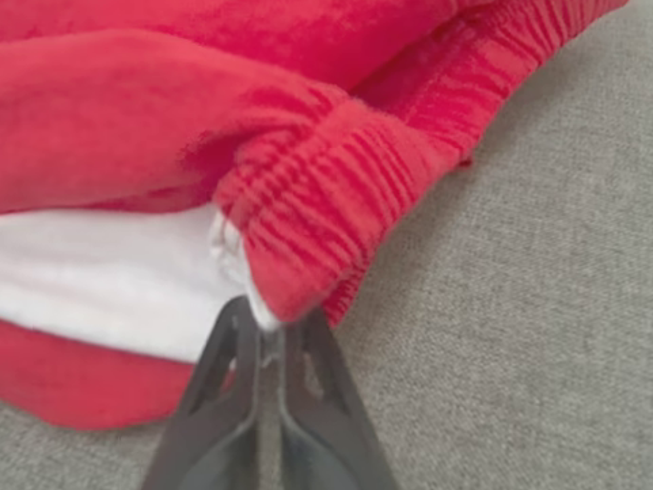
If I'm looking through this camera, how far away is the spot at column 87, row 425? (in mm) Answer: about 123 millimeters
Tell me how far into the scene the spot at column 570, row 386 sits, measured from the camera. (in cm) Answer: about 12.9 centimeters
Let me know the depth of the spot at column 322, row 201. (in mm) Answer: about 106 millimeters
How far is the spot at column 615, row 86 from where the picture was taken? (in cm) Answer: about 21.4 centimeters
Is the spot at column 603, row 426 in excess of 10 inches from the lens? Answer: no
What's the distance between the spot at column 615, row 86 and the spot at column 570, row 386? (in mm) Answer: about 122 millimeters
